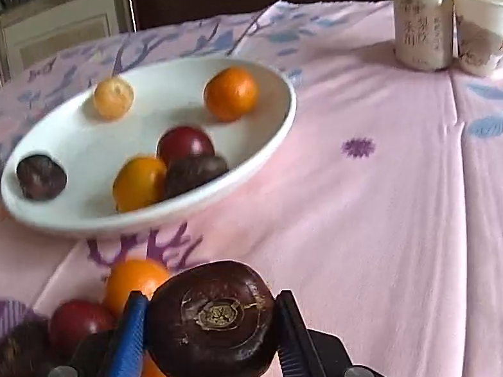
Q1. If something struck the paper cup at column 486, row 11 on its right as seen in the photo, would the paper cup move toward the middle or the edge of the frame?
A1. the middle

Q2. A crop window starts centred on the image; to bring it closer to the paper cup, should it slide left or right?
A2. right

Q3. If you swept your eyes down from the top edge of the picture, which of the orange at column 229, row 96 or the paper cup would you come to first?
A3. the paper cup

